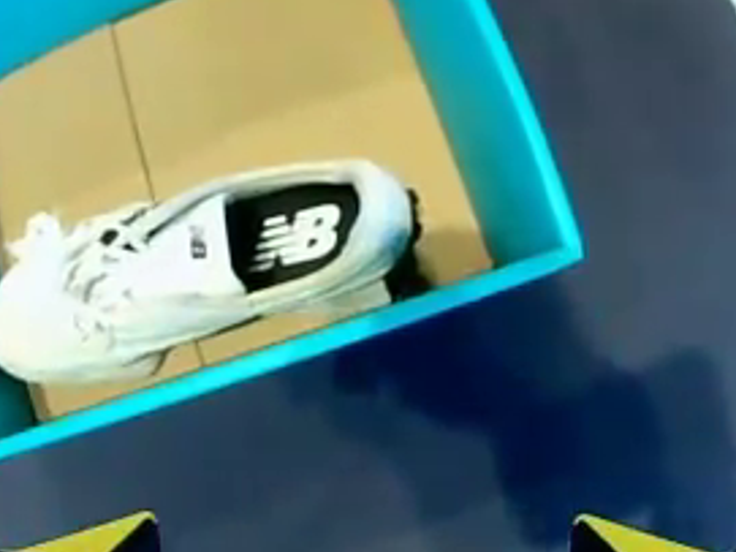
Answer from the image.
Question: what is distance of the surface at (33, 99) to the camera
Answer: ~387mm.

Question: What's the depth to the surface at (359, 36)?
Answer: ~397mm.

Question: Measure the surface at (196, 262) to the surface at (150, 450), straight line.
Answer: ~180mm.

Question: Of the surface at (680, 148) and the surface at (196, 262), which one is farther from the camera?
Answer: The surface at (680, 148).

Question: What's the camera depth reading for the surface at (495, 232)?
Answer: ~359mm.

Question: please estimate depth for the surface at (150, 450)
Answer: ~377mm.

